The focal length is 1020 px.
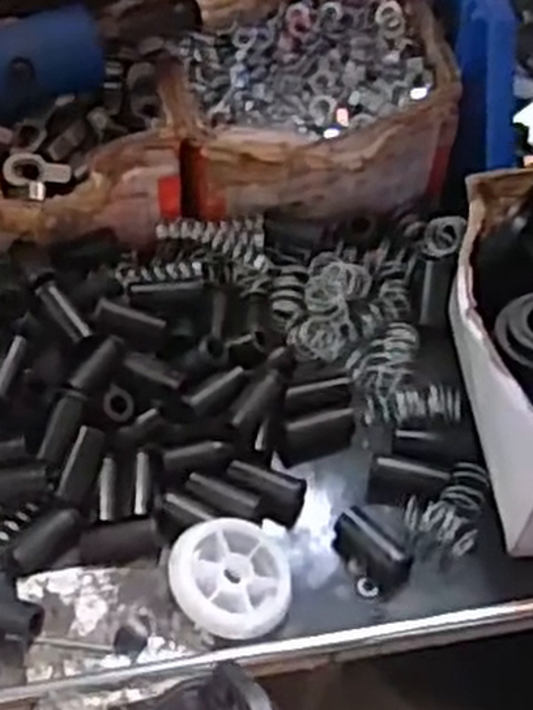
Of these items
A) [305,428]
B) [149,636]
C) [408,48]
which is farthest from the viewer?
[408,48]

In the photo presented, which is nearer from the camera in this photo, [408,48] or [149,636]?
[149,636]

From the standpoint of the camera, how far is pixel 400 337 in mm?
487

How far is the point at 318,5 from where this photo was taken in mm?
593

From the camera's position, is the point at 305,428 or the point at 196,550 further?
the point at 305,428

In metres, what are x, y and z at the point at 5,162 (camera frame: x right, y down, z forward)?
(-0.127, -0.093, 0.485)

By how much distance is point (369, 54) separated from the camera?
56.6 centimetres

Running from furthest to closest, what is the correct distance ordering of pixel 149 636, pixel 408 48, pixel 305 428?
pixel 408 48, pixel 305 428, pixel 149 636

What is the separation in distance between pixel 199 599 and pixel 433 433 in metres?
0.134

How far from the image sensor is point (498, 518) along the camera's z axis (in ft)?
1.441

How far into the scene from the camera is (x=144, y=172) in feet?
1.568

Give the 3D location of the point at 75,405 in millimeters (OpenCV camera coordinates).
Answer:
(-84, 22, 440)

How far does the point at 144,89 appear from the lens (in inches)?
20.34

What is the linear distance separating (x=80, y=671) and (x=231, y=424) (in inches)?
4.77

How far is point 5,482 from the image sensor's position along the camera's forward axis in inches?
16.58

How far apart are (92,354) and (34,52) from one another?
0.140 m

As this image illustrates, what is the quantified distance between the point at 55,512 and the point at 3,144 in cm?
18.2

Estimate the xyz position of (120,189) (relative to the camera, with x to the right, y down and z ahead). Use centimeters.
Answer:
(-7.0, -7.8, 48.0)

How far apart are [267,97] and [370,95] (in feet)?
0.176

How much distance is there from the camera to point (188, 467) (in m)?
0.441

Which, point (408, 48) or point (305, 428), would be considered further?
point (408, 48)

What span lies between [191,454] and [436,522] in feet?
0.350

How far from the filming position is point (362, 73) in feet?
1.832
